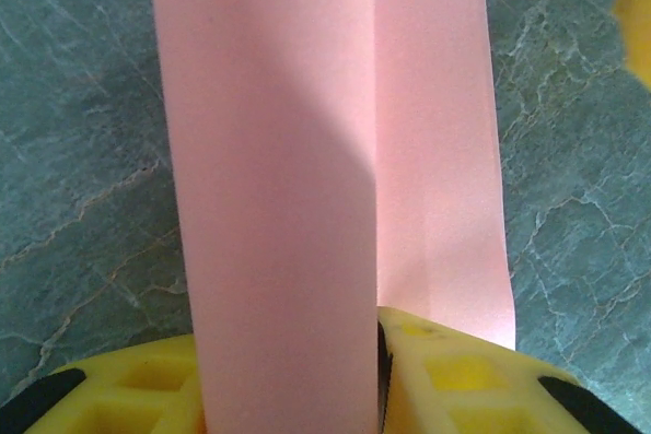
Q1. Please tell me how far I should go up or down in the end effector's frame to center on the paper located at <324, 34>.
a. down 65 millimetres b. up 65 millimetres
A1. b

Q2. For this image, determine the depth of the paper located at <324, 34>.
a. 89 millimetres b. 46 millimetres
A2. b

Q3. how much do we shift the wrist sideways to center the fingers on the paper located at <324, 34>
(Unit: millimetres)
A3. right 2 millimetres

